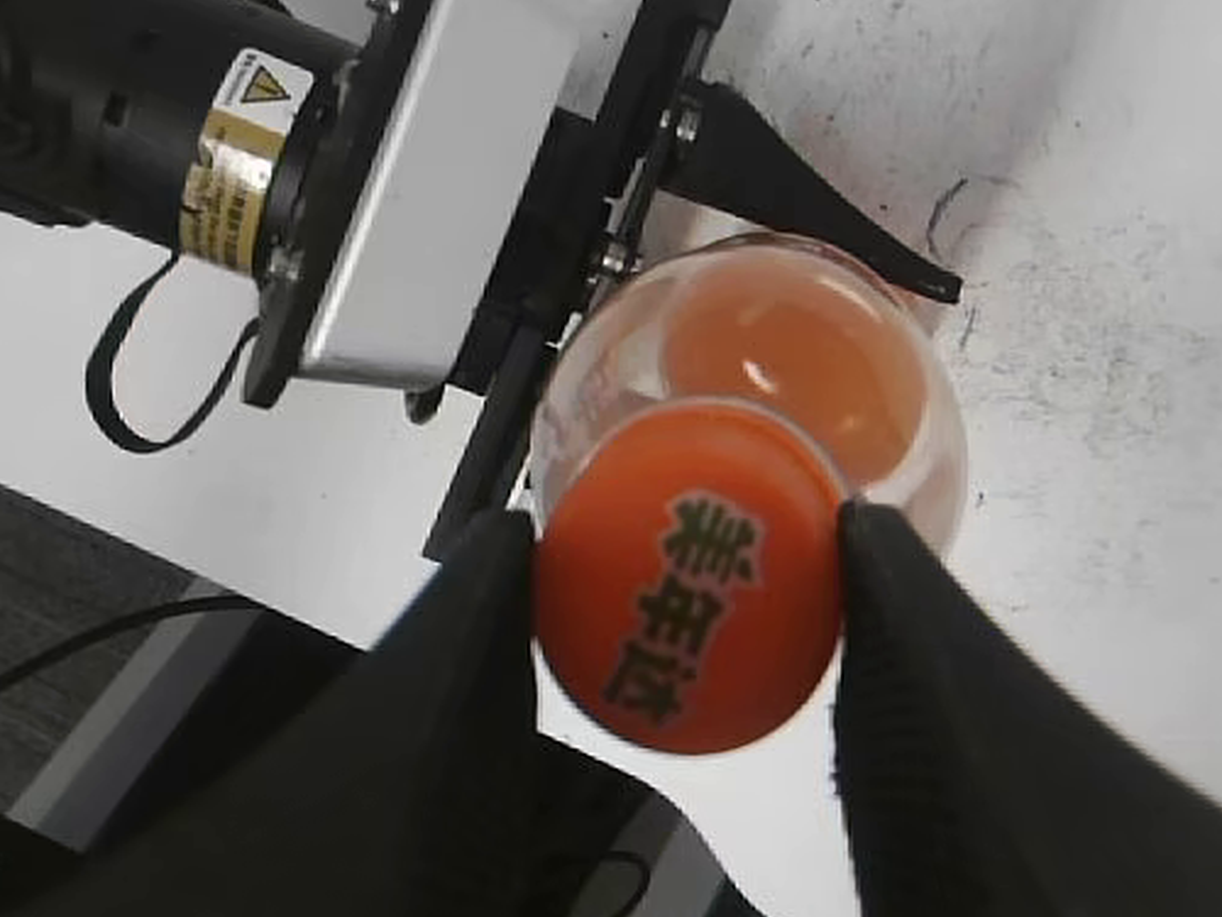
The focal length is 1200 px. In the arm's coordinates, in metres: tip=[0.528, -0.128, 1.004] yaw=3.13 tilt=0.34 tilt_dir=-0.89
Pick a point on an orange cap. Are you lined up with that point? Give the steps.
Orange cap: at (690, 610)
Where the gripper would land: (691, 608)
Error right in the picture ≈ 0.003 m
Error up in the picture ≈ 0.005 m
Picture right, in the arm's axes = (cos(yaw), sin(yaw)) = (cos(3.13), sin(3.13)) = (-1.000, 0.012)
Picture up, in the arm's axes = (-sin(yaw), cos(yaw)) = (-0.012, -1.000)
Move = error right × picture right + error up × picture up = 0.003 × (-1.000, 0.012) + 0.005 × (-0.012, -1.000) = (-0.003, -0.005) m
New position = tip + move = (0.528, -0.128) + (-0.003, -0.005) = (0.525, -0.133) m
Length of the move = √((-0.003)² + (-0.005)²) = 0.006 m
Lined up (within 0.02 m)? 0.006 < 0.02, so yes
